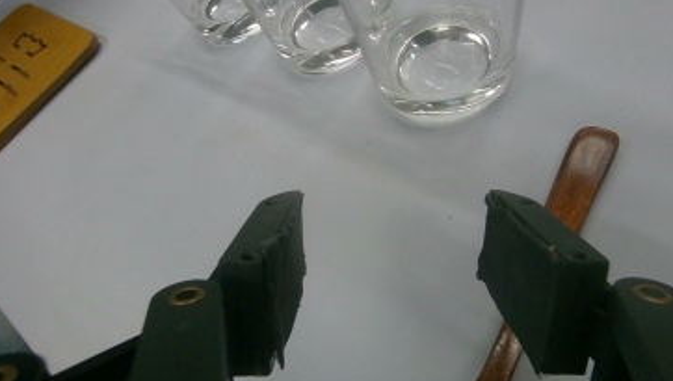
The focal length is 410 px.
Question: farther from camera: point (285, 138) than point (504, 0)? Reply YES or NO.
Answer: YES

Question: Give me the range from the camera to point (311, 283). Measure in cm.
Answer: 16.5

Question: What's the distance from my viewpoint to point (422, 339)? Measure in cm.
Answer: 14.1

Question: How far away does point (305, 225) sit from the point where this was shot? Measure in cm.
Answer: 17.9

